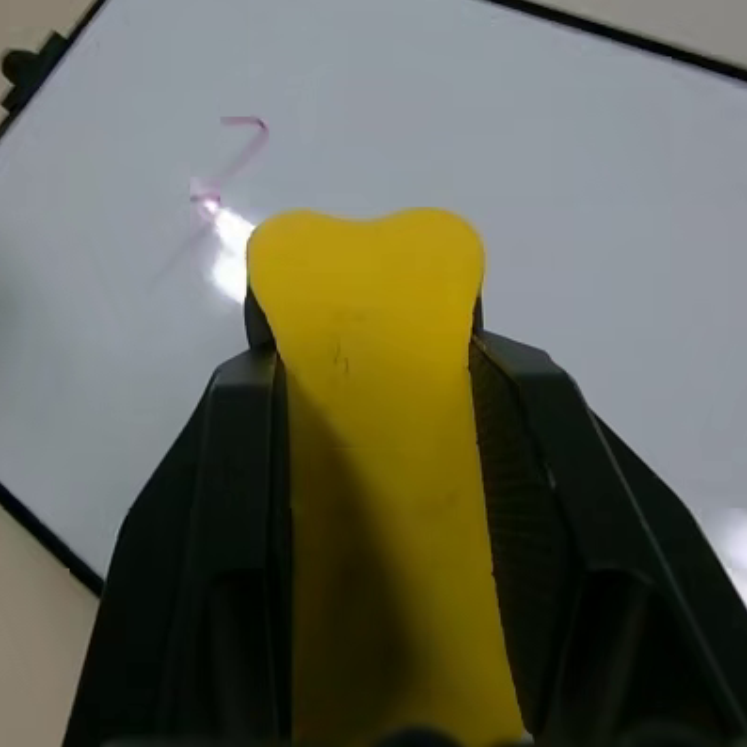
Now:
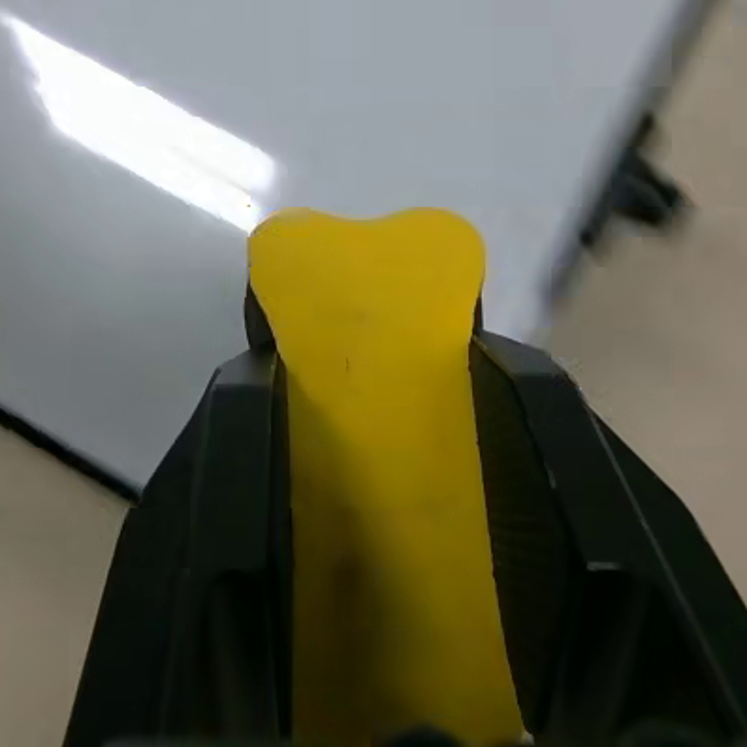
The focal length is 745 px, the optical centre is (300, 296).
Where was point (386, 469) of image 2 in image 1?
moved
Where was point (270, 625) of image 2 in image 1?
on the gripper
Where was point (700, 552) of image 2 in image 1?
on the gripper
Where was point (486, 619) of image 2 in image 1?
on the gripper
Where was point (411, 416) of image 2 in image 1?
moved
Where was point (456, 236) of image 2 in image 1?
moved
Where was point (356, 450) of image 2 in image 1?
moved
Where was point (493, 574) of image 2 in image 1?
on the gripper
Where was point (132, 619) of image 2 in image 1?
on the gripper
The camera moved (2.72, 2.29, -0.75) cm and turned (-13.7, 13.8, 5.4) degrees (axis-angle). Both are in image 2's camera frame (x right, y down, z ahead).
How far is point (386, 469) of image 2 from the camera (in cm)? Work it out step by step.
Same point in image 1: it moved, so can't triangulate
Estimated depth: about 8.9 cm
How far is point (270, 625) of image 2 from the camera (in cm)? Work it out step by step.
Same point in image 1: it moves with the camera, so can't triangulate
Estimated depth: about 6.3 cm
